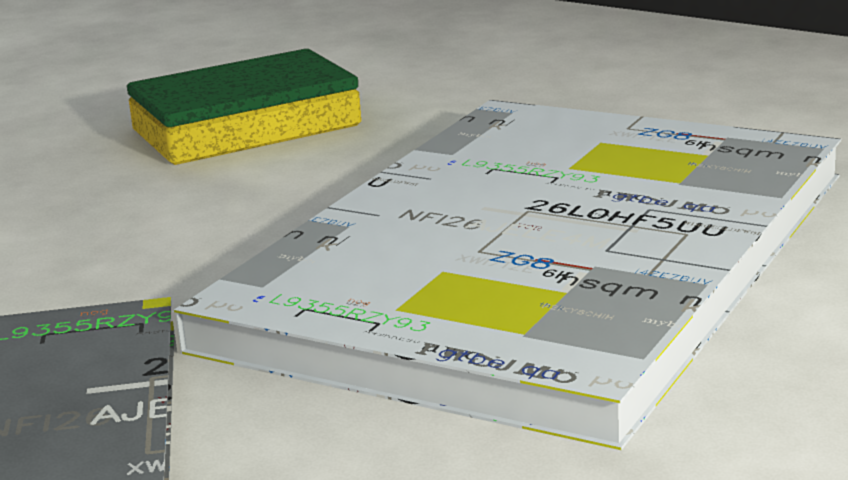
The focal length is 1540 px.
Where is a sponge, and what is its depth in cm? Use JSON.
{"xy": [243, 105], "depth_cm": 68.9}
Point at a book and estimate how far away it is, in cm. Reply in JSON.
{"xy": [523, 267], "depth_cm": 52.2}
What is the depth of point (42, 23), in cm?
93.4
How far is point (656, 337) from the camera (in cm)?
46.8
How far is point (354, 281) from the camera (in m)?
0.520
